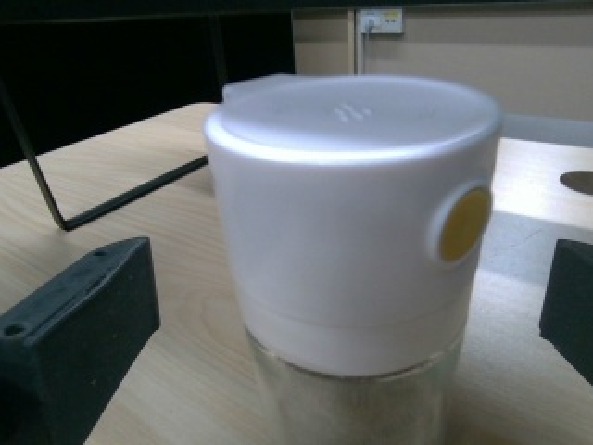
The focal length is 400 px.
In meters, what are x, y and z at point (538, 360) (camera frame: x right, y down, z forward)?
(0.109, 0.062, 0.177)

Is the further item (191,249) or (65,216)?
(65,216)

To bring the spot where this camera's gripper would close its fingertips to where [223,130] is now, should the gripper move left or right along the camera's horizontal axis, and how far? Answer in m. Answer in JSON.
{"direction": "left", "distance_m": 0.026}

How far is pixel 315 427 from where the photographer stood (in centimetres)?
10.6

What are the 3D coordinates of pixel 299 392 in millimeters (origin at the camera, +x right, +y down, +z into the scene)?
(1, 42, 99)

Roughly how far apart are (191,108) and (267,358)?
566mm

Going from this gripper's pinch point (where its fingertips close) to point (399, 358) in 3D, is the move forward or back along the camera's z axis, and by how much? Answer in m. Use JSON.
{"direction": "back", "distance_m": 0.028}

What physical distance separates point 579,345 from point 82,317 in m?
0.10

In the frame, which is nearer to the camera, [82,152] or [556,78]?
[82,152]

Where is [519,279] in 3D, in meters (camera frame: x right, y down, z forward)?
(0.127, 0.032, 0.224)

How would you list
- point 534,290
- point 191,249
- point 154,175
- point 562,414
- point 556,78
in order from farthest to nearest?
point 556,78, point 154,175, point 191,249, point 534,290, point 562,414

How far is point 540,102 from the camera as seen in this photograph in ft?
4.51

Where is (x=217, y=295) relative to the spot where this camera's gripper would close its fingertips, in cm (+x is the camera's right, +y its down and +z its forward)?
(-5.8, 3.6, 12.3)

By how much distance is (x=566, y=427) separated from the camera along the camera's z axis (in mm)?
150

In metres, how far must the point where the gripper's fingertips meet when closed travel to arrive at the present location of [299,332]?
0.04

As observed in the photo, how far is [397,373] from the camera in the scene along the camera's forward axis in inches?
3.43

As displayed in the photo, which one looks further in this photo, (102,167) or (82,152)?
(82,152)

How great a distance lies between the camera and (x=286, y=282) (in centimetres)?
7.6

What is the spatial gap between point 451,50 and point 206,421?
1607 mm

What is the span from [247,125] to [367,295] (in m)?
0.04

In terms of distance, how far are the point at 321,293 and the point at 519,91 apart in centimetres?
161.1

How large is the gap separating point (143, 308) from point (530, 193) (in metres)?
0.31

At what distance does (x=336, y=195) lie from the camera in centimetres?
6.4

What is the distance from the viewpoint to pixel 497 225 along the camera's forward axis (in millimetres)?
273

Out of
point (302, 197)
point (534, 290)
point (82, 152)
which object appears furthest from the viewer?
point (82, 152)

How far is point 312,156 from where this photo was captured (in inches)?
2.49

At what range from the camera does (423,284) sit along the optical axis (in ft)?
0.24
